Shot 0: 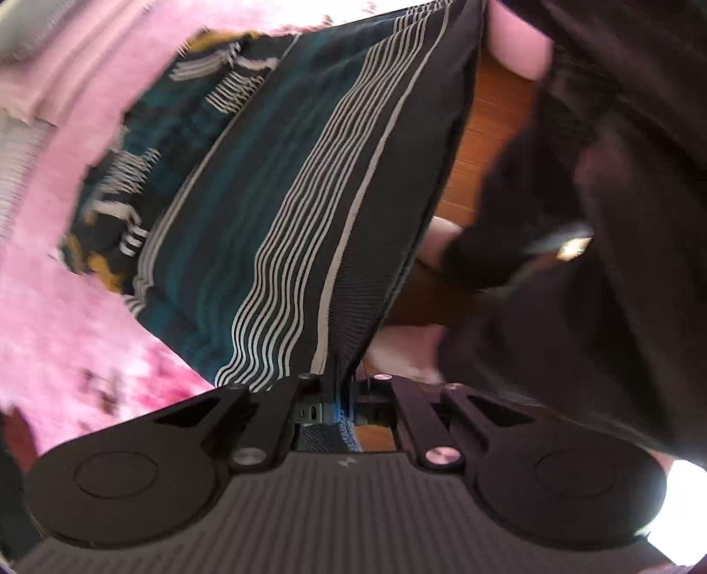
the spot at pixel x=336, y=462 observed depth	6 cm
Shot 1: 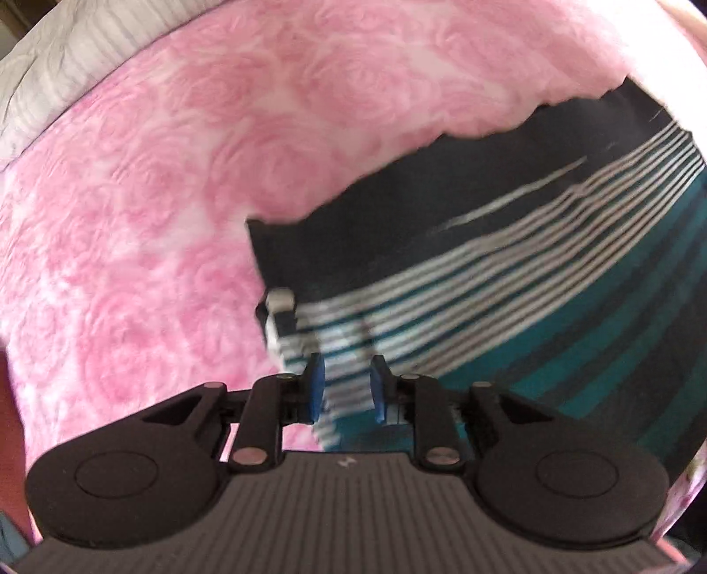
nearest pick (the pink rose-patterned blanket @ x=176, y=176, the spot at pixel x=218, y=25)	the pink rose-patterned blanket @ x=176, y=176
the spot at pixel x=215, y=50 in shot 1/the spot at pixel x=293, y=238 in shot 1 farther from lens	the spot at pixel x=215, y=50 in shot 1
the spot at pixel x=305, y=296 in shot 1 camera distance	20 cm
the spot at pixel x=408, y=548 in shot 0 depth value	4 cm
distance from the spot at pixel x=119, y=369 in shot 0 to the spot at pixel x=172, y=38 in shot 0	71 cm
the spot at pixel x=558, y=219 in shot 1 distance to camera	20 cm
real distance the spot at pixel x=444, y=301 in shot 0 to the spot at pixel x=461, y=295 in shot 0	5 cm
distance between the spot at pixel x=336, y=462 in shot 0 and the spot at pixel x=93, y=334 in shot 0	49 cm
